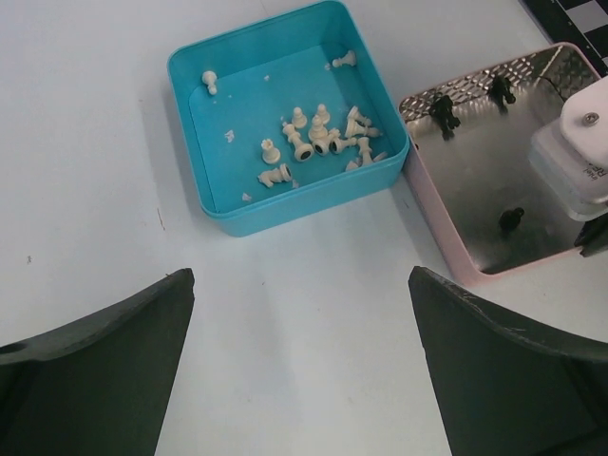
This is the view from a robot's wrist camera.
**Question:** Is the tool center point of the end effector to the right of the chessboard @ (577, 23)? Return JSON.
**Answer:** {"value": false}

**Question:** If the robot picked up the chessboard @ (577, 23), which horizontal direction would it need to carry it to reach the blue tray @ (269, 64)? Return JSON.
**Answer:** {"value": "left"}

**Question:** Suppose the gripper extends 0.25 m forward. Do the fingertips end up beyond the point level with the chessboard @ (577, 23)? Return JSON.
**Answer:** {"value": false}

